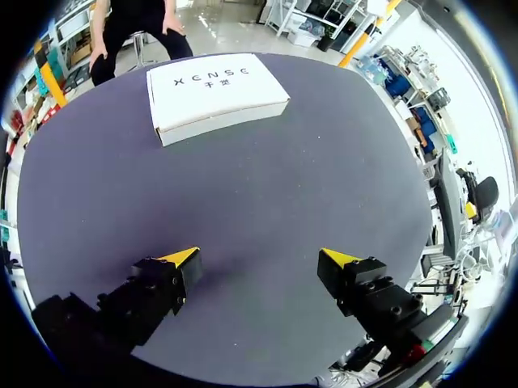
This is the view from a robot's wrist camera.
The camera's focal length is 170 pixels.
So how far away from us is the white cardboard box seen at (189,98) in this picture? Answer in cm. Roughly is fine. approx. 18cm
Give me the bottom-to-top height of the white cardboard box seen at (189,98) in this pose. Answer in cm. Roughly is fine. approx. 5cm
